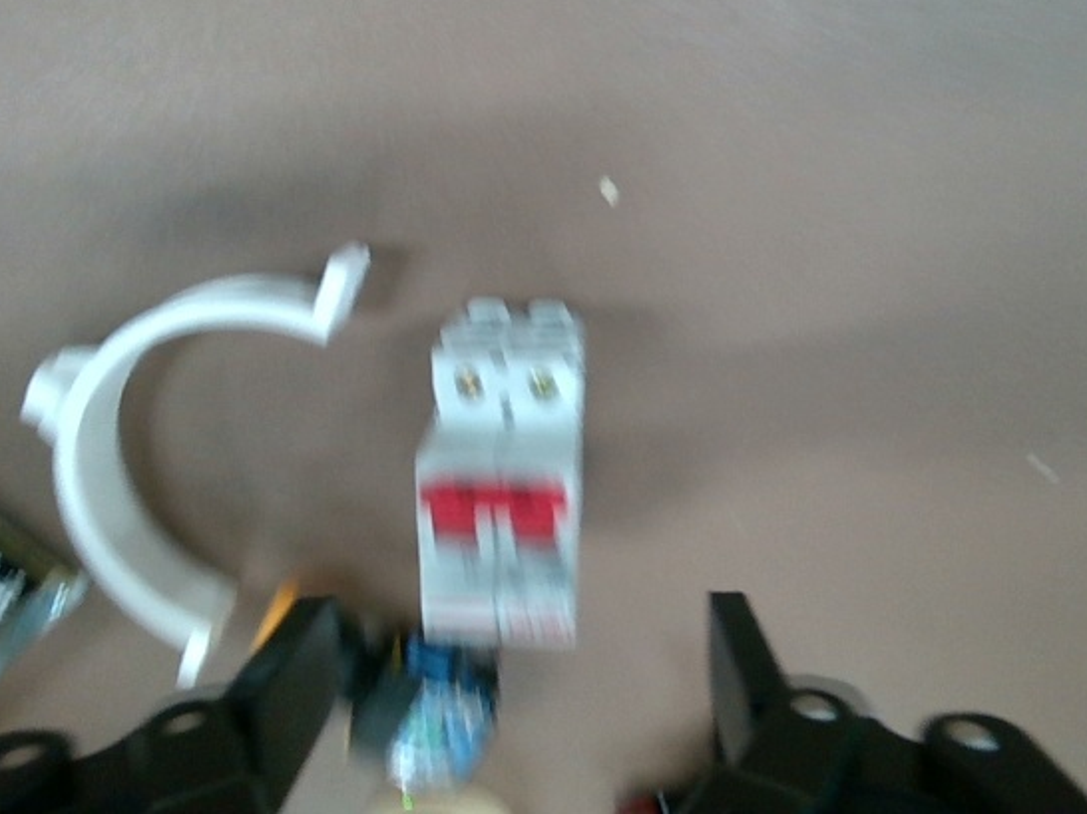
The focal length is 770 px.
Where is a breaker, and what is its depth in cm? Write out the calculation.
Pixel: (498, 456)
Endpoints: (416, 470), (579, 475)
Apparent size = √((579 − 416)² + (475 − 470)²) = 163 px
Physical size ≈ 3.6 cm
Distance = focal length × physical size / apparent size = 770 × 3.6 / 163 = 17.0 cm
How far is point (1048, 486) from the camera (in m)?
0.239
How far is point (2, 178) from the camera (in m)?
0.216
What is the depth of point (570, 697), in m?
0.272
